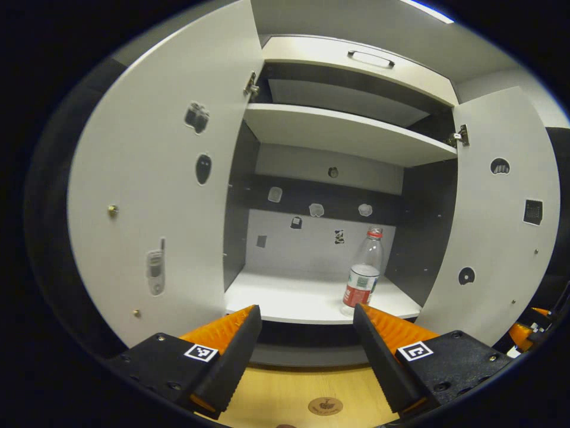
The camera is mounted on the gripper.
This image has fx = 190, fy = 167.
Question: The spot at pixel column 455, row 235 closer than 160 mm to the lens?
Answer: No

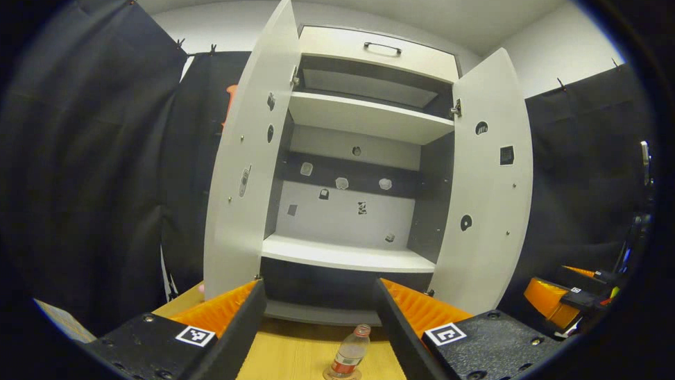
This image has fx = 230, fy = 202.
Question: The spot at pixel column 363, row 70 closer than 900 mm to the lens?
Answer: Yes

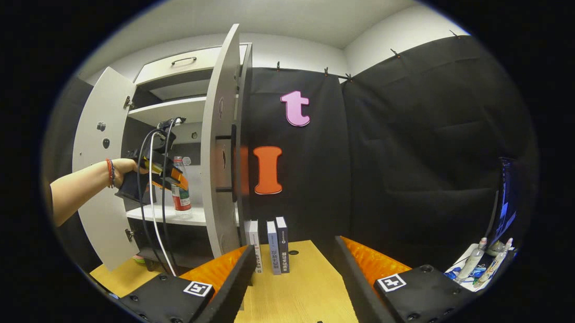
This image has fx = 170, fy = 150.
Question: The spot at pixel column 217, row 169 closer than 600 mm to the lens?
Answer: Yes

